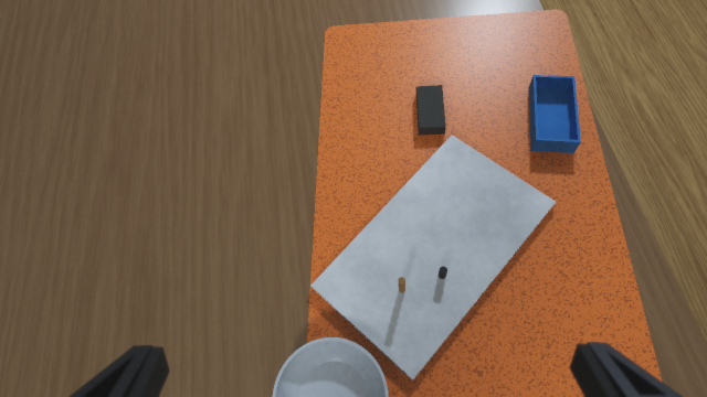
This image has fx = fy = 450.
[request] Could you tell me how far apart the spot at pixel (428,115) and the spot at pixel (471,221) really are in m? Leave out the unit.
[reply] 0.124
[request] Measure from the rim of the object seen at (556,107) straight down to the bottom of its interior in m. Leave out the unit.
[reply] 0.018
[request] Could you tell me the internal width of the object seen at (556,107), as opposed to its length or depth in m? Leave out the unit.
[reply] 0.036
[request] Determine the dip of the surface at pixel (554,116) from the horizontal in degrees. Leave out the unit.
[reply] 0
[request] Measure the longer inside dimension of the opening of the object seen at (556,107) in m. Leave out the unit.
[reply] 0.076
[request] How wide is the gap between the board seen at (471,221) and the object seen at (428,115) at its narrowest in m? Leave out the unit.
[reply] 0.009
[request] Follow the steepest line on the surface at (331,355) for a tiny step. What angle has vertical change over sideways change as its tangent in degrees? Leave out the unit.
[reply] 35
